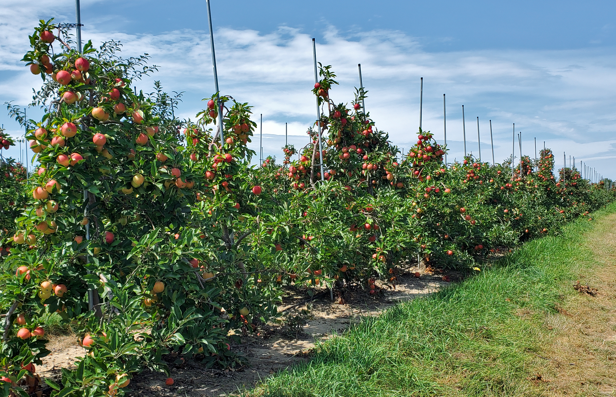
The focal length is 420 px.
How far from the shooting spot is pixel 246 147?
4.26 meters

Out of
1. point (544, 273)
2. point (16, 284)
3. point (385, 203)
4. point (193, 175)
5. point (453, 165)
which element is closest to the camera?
point (16, 284)

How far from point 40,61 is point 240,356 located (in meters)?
2.50

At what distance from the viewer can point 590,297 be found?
5.39m

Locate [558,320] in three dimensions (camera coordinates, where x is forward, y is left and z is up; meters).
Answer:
(4.47, -2.69, -1.31)

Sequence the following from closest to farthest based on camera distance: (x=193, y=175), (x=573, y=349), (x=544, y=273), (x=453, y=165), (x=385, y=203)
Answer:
(x=193, y=175) < (x=573, y=349) < (x=385, y=203) < (x=544, y=273) < (x=453, y=165)

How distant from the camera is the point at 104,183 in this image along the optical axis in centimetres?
265

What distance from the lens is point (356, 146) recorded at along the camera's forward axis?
6.16m

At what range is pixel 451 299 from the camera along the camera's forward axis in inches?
181

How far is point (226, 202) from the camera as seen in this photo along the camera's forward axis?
3746mm

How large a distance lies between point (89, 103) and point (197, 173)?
0.86 m

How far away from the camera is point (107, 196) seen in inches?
106

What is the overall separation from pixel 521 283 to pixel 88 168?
5350mm

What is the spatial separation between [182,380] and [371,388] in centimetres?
135

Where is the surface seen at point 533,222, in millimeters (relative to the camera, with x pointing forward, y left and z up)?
(9414, -5099, -555)

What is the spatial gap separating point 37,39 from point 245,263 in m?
2.21

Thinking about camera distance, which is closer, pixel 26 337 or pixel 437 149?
pixel 26 337

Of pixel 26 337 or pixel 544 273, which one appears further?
pixel 544 273

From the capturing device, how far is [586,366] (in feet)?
11.5

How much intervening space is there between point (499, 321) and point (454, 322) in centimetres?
59

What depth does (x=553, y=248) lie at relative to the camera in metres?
7.90

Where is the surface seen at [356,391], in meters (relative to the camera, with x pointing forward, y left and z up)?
(2.77, -0.32, -1.29)

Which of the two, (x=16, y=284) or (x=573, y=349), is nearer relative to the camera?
(x=16, y=284)
